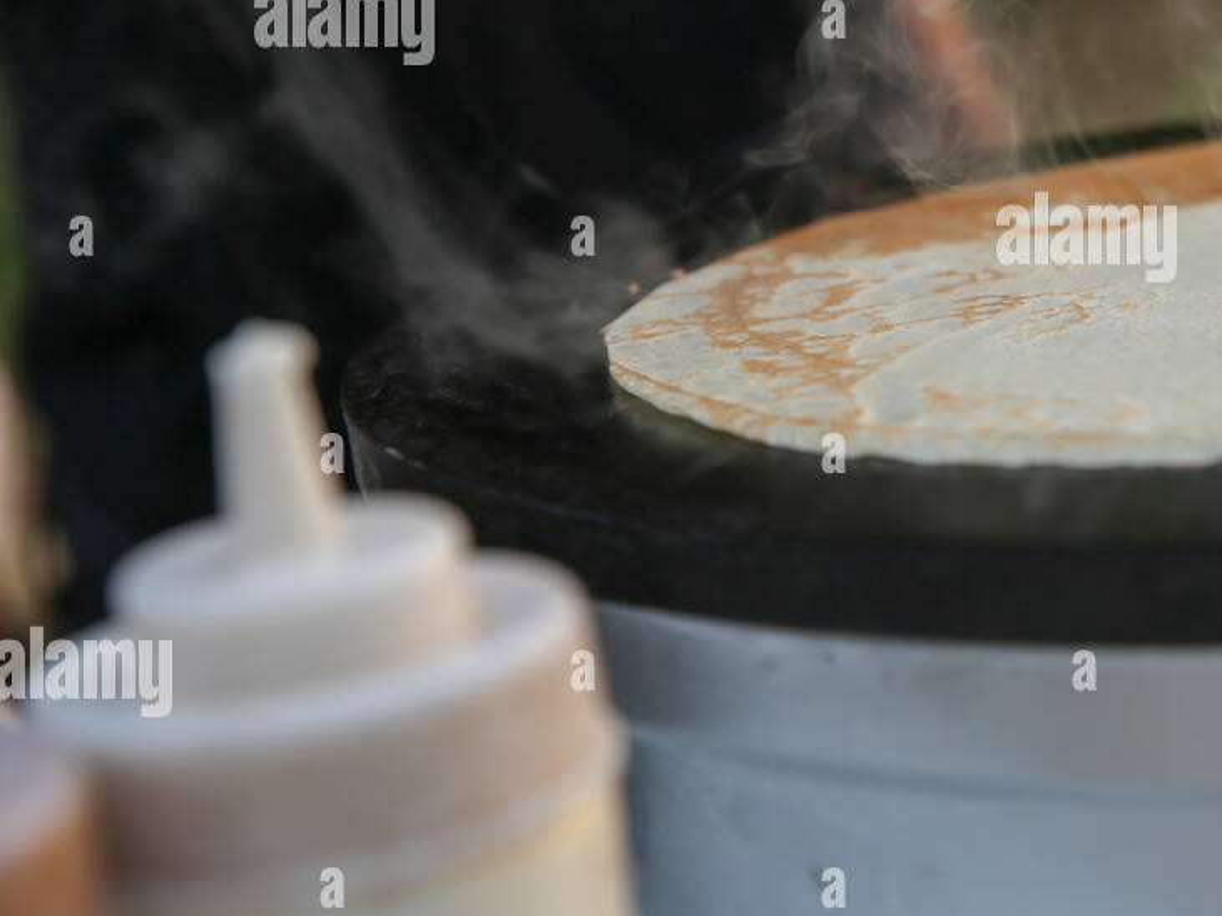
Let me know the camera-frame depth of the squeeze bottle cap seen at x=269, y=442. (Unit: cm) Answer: 45.8
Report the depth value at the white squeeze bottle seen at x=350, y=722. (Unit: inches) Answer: 18.0
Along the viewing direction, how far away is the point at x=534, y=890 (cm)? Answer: 47.3
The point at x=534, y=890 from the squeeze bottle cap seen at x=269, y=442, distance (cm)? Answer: 7.1
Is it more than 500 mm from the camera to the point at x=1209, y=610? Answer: yes
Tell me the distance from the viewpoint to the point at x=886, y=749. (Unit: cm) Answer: 64.3
